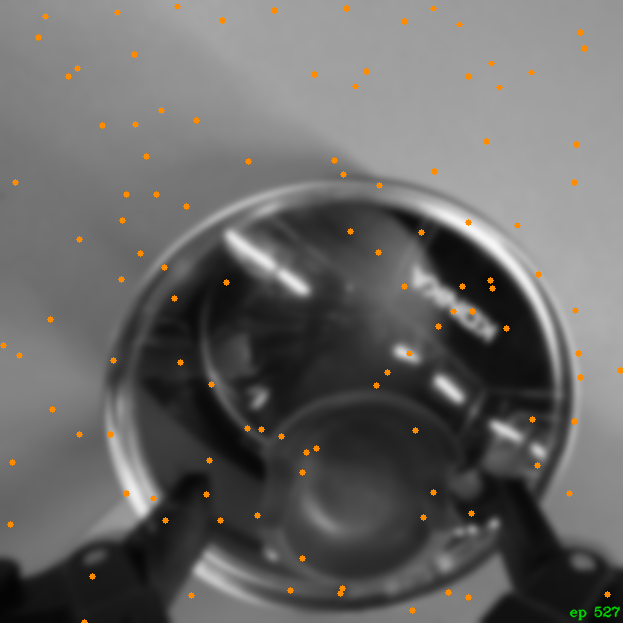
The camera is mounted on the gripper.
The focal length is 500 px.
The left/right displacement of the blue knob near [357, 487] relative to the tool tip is 0.2cm to the right.
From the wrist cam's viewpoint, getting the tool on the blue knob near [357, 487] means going up.
